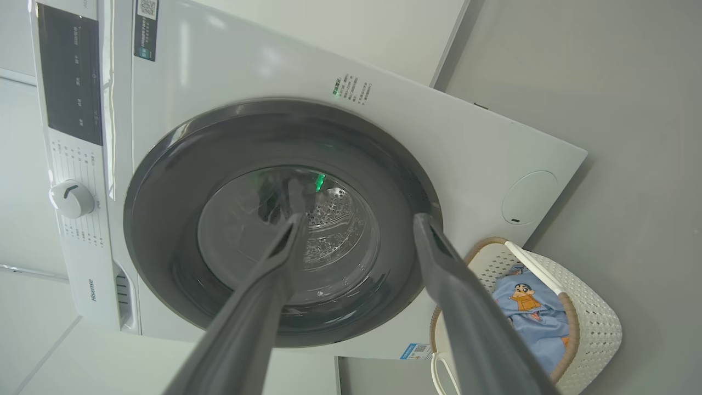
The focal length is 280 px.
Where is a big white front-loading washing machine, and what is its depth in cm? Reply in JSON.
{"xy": [203, 111], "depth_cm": 32.8}
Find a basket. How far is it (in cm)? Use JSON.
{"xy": [496, 254], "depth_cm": 48.8}
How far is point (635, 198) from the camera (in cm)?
39.2
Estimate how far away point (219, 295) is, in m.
0.464
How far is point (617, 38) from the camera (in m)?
0.454
